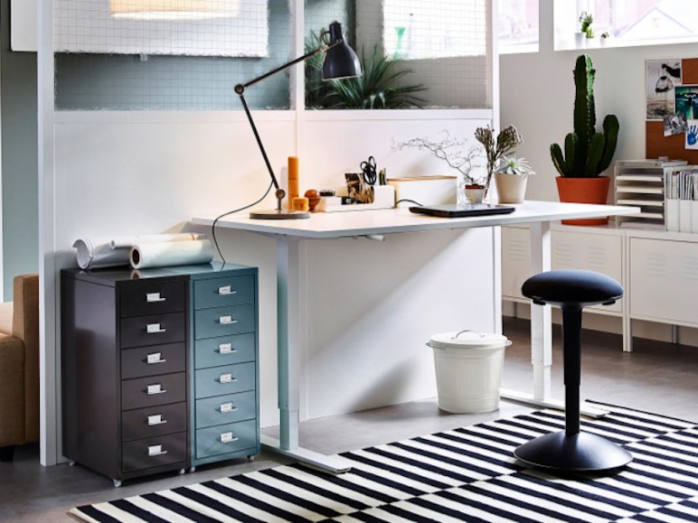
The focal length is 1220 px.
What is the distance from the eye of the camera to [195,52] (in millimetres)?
4840

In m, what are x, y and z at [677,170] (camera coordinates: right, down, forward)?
(1.76, -0.49, 6.60)

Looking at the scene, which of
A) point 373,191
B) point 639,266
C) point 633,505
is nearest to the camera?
point 633,505

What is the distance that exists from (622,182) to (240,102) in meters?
2.80

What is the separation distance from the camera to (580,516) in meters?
3.93

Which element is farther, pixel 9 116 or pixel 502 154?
pixel 9 116

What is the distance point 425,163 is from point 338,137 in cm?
53

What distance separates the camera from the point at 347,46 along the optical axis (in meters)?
4.81

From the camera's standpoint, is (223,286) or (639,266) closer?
(223,286)

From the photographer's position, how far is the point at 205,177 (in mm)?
4884

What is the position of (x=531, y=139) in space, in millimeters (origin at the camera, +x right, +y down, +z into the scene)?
(1139, -763, 7697)

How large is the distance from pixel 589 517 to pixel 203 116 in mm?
2138

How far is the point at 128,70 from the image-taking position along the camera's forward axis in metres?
4.67

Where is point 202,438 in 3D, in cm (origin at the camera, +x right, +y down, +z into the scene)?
(-53, 65, 445)

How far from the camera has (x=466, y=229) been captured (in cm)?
576

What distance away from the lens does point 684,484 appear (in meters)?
4.25

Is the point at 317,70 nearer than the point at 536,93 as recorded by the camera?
Yes

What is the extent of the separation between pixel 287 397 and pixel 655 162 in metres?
3.12

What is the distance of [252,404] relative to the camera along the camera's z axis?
181 inches

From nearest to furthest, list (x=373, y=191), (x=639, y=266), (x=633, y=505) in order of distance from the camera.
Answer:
(x=633, y=505), (x=373, y=191), (x=639, y=266)

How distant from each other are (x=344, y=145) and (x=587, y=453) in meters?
1.71

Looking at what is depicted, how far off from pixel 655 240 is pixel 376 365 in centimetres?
201

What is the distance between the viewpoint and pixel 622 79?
709cm
